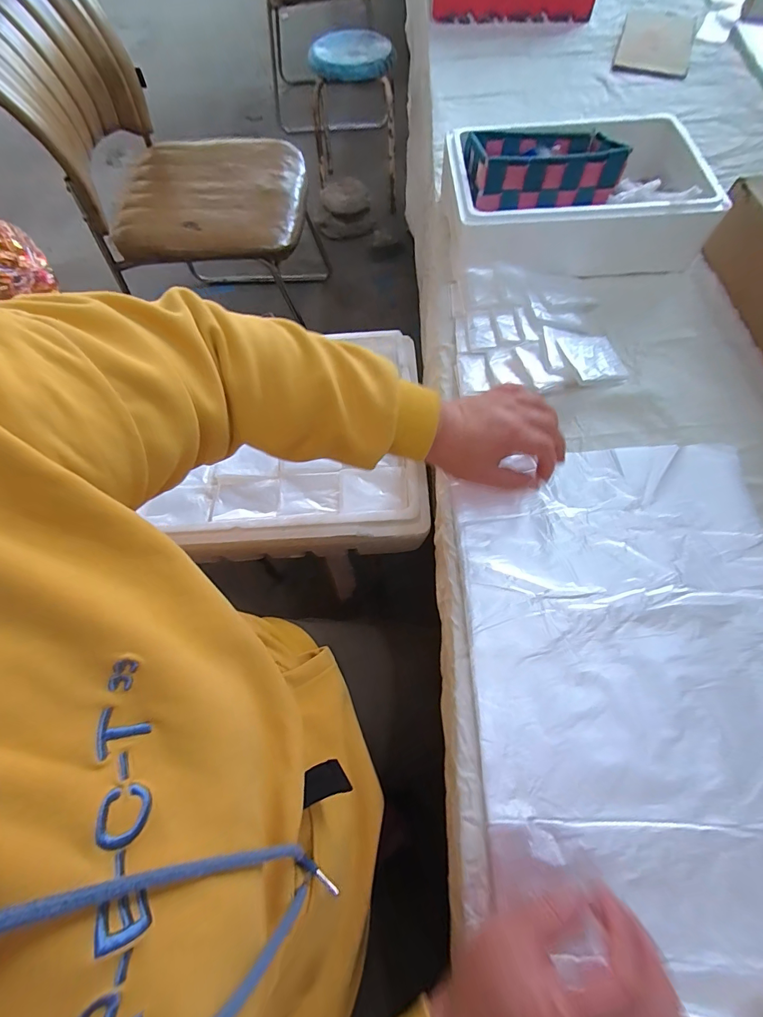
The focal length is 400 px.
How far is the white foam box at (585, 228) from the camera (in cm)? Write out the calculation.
Opposite edges: (443, 210), (723, 190)
Real size ≈ 37.6 cm
Apparent size = sqrt((723 - 443)^2 + (210 - 190)^2) = 281 px
Distance from the camera = focal length * real size / apparent size = 400 * 37.6 / 281 = 53.5 cm
